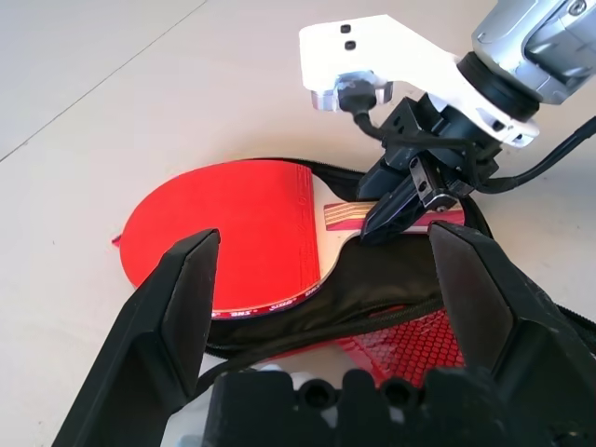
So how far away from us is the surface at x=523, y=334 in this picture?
0.075 m

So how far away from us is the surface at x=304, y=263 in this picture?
0.256 m

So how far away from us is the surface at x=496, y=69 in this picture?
0.188 m

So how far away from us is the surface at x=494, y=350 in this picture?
0.081 m

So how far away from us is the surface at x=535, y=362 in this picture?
0.074 m

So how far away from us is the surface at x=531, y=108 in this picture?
0.198 m

